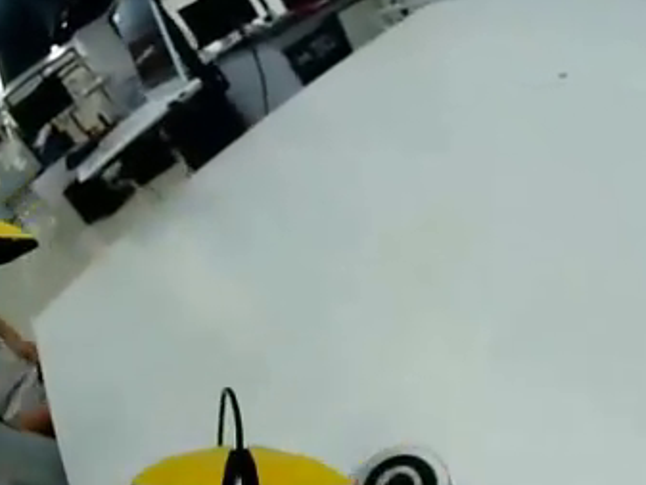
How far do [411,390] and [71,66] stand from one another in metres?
5.467

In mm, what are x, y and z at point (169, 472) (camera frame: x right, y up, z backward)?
(-32, -53, -76)

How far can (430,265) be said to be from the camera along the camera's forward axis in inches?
10.06

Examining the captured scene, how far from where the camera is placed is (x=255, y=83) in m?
2.032

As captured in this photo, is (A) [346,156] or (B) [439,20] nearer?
(A) [346,156]

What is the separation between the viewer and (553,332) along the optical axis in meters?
0.181

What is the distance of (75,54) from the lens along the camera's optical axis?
3972mm

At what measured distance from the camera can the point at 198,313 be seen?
31.6 centimetres

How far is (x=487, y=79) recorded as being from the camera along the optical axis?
0.435 meters

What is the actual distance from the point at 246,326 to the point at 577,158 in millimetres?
286

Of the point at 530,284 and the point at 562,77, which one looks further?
the point at 562,77

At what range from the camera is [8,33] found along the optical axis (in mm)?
3009

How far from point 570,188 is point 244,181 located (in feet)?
1.218

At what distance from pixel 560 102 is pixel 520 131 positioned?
2.69 inches

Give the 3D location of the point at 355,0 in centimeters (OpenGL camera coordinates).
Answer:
(24.7, 136.3, -201.6)

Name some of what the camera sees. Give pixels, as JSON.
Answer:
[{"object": "ring", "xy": [227, 422]}]

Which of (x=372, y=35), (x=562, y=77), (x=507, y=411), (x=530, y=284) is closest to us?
(x=507, y=411)

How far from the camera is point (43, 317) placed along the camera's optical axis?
459 millimetres
